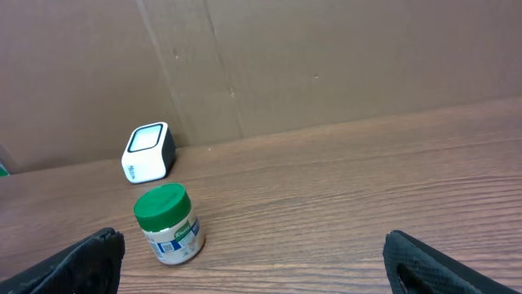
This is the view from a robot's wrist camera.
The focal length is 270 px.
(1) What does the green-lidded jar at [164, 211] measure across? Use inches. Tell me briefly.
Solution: Maybe 2.4 inches.
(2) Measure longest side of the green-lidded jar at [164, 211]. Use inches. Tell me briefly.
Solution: Roughly 4.0 inches.
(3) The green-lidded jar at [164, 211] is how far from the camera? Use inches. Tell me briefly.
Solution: About 11.9 inches.
